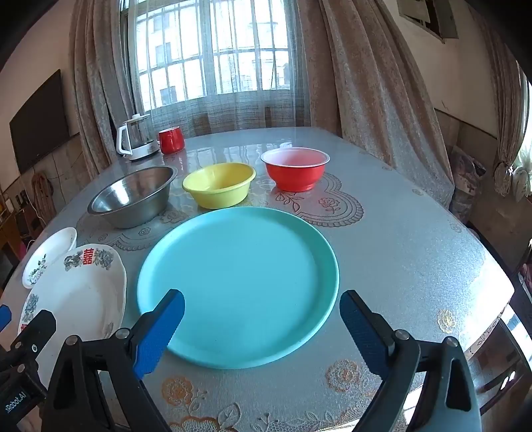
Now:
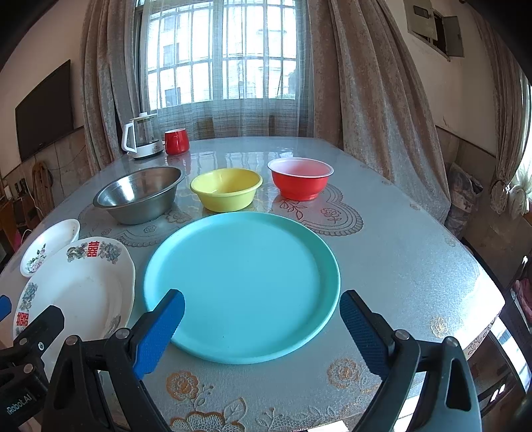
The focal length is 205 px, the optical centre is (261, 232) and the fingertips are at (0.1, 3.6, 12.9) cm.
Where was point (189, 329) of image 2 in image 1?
[183, 334]
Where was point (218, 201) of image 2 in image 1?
[211, 198]
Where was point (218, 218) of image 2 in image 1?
[211, 215]
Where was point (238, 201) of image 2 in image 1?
[232, 196]
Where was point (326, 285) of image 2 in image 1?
[324, 281]
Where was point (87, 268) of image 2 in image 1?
[84, 276]
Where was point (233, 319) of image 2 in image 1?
[227, 321]
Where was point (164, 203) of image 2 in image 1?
[158, 204]
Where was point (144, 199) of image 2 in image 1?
[137, 201]
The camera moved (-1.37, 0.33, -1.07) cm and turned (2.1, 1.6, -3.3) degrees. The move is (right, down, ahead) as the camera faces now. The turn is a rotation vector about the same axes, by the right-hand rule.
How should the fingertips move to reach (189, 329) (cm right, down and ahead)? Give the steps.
Match in image 1: (183, 334)
Lens distortion: too large to triangulate
Estimated depth ≈ 15.6 cm
Right of the camera ≈ -6.3 cm
Down from the camera ≈ 8.5 cm
Offset = (right, down, depth) - fingertips = (-6.3, 8.5, 15.6) - (0.1, 3.6, 12.9) = (-6.4, 4.9, 2.7) cm
Between the fingers? no
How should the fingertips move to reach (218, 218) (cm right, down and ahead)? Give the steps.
Match in image 1: (211, 215)
Lens distortion: small
With the camera's turn undone = (211, 215) rotated by (-2.1, -1.6, 3.3) degrees = (206, 219)
Shift in x = 206 - 218 = -12 px
Pixels from centre = 206 - 261 = -55 px
Depth = (focal length · move right - pixels from centre · move ahead) / shift = (205 · (-1.37) - (-55) · (-1.07)) / (-12) = (-280.85 - 58.85) / (-12) = -339.7 / (-12) = 28.3 cm
Right of the camera ≈ -6.1 cm
Down from the camera ≈ -1.9 cm
Offset = (right, down, depth) - fingertips = (-6.1, -1.9, 28.3) - (0.1, 3.6, 12.9) = (-6.2, -5.5, 15.4) cm
Between the fingers? no
